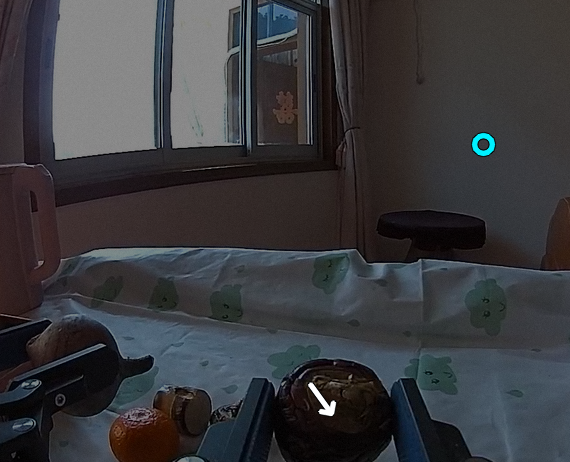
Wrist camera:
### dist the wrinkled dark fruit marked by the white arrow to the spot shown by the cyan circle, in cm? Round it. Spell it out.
Two hundred forty-seven centimetres

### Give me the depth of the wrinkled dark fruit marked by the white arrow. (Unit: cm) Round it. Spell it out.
Ten centimetres

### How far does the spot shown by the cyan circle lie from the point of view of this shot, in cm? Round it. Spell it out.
Two hundred twenty centimetres

